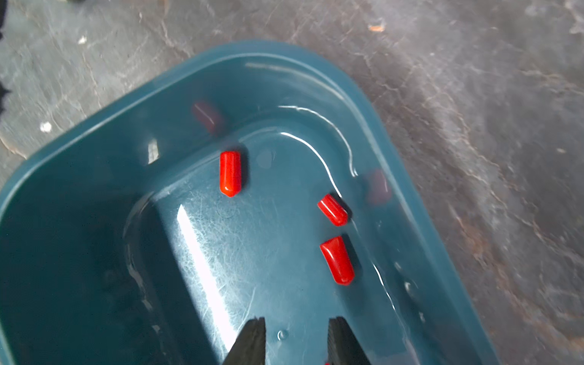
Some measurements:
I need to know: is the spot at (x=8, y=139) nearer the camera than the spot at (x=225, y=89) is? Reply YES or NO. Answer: NO
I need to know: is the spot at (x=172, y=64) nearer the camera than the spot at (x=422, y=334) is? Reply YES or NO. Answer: NO
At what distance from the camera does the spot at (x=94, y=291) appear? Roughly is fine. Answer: Somewhere near 133 mm.
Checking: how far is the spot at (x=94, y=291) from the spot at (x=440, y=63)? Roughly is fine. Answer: I'd say 223 mm.
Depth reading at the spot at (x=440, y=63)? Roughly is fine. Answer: Approximately 148 mm.
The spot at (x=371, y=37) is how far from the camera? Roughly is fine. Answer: About 153 mm from the camera.
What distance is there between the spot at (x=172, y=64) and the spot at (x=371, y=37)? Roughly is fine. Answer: approx 124 mm
